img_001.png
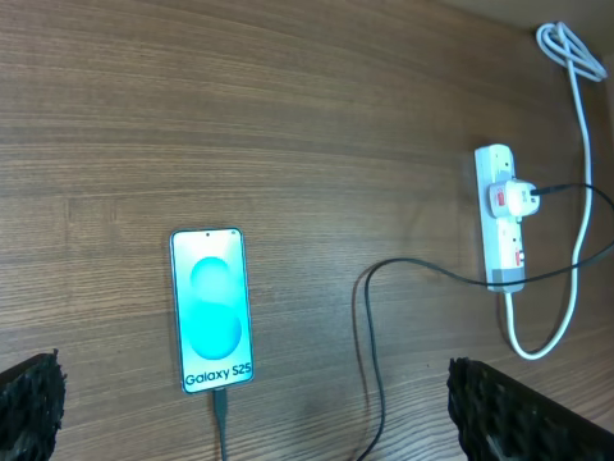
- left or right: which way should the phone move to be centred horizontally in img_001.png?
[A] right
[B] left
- [A]
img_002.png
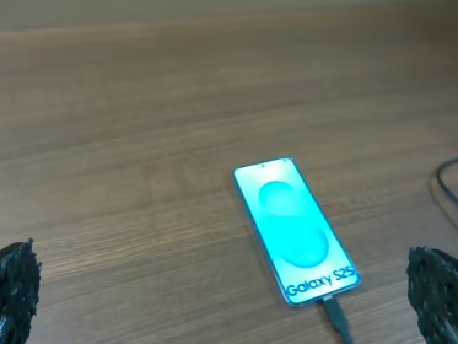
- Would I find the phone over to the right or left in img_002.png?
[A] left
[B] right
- [B]
